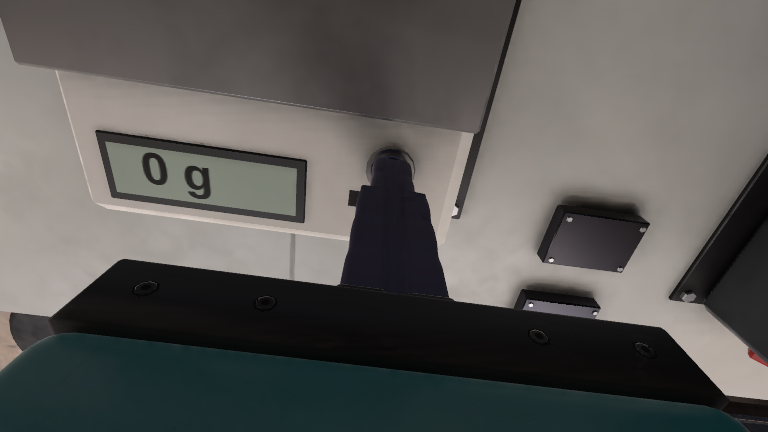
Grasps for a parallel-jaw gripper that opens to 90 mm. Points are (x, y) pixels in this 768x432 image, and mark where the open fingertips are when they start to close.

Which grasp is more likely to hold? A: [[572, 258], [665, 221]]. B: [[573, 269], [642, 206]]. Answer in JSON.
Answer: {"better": "B", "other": "finger_hits_object"}

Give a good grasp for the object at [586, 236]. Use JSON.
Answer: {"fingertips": [[571, 269], [606, 199]]}

